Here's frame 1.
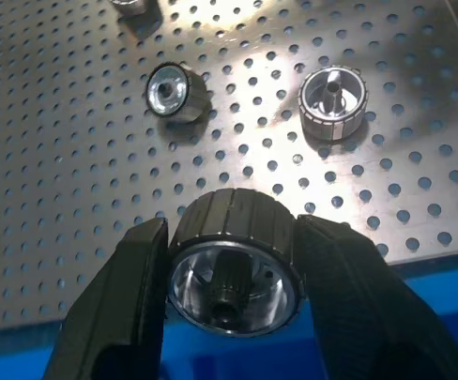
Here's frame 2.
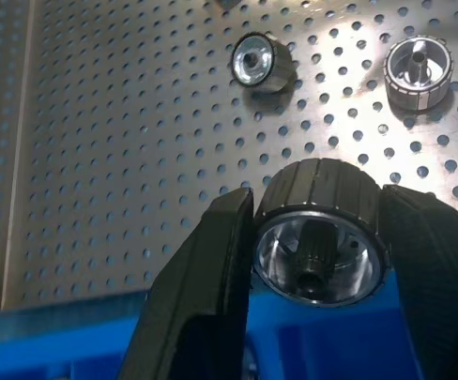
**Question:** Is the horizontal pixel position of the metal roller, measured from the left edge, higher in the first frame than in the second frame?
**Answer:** no

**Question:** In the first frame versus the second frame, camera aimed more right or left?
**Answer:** right

